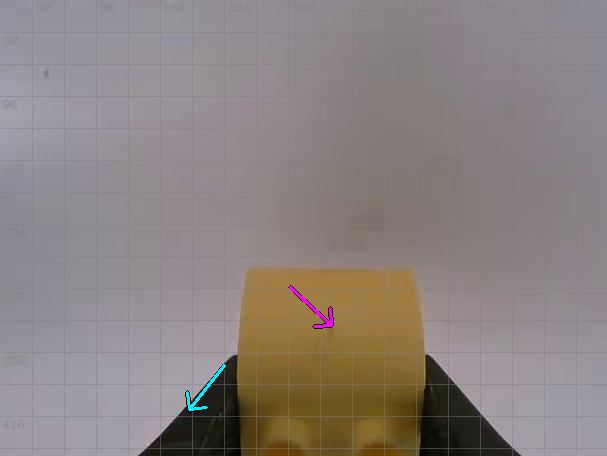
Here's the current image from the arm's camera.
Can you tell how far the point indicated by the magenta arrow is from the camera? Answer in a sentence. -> Looking through the camera, the point indicated by the magenta arrow is about 8.0 centimeters away.
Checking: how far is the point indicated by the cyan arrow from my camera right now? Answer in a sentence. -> In camera coordinates, the point indicated by the cyan arrow has a depth of 7.0 centimeters.
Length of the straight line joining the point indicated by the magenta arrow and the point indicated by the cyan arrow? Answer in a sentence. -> The Euclidean distance from the point indicated by the magenta arrow to the point indicated by the cyan arrow measures 2.6 centimeters.
